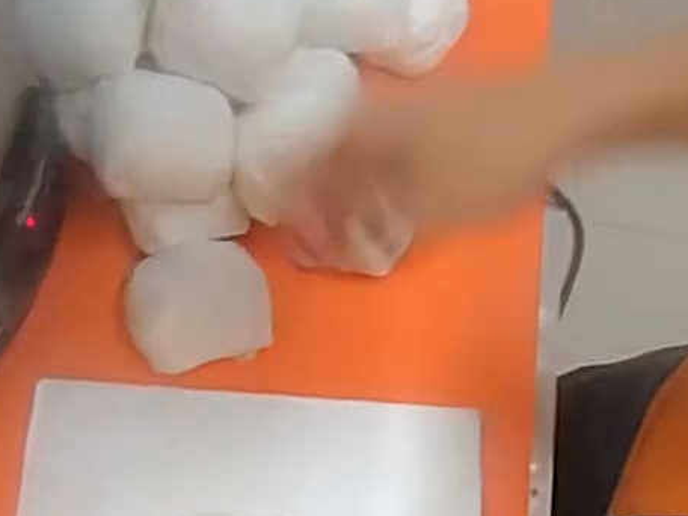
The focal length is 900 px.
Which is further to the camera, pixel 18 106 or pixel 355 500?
pixel 355 500

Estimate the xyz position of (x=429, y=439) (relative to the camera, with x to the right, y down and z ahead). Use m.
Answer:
(0.051, 0.111, 0.549)

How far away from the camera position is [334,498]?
0.534 m

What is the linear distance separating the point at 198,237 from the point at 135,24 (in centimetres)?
13.2

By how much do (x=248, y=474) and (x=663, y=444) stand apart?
23.4cm

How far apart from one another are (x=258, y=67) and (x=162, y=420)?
220mm

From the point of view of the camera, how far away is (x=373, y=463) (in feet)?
1.780

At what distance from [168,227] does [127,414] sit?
0.391 feet

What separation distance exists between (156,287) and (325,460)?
14.9 centimetres

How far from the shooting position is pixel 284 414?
0.542 metres

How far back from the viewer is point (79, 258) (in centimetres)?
60.9

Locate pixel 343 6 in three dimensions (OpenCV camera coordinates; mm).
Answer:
(-2, -160, 591)

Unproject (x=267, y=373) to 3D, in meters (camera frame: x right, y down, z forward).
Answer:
(-0.047, 0.071, 0.549)

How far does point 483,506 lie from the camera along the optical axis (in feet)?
1.759

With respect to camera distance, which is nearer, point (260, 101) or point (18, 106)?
point (18, 106)

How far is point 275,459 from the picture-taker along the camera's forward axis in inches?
21.07

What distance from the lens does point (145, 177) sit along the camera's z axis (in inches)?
20.48

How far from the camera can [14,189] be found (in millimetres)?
488

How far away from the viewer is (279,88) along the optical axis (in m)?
0.536

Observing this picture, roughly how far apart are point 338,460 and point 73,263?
0.228m
